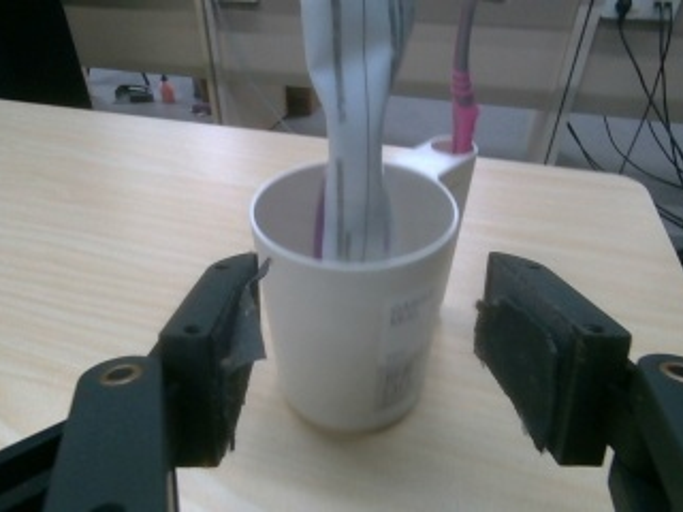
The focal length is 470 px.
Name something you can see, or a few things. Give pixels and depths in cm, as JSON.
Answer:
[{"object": "cup", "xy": [355, 310], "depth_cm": 15.3}, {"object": "tube", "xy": [363, 105], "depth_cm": 12.4}]

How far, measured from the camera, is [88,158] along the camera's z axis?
433mm

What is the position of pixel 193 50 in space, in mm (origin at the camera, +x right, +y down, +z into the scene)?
(-524, -728, 1621)

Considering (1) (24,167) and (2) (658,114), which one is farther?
(2) (658,114)

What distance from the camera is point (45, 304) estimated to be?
0.270 m

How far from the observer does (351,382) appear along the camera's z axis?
0.581 feet

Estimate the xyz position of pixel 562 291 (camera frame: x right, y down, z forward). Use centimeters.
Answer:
(3.9, 0.6, 8.3)

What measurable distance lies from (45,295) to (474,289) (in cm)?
26.0

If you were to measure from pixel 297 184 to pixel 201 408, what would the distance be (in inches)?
5.26

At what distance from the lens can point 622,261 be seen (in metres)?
0.307

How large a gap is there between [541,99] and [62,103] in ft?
4.715

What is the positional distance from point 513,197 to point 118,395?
0.362m

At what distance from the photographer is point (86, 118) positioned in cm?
51.9

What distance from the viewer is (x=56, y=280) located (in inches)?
11.36

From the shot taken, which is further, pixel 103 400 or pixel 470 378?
pixel 470 378

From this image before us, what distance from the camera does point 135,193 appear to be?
38.0cm

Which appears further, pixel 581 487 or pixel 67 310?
pixel 67 310

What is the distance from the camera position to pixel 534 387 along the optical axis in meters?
0.081
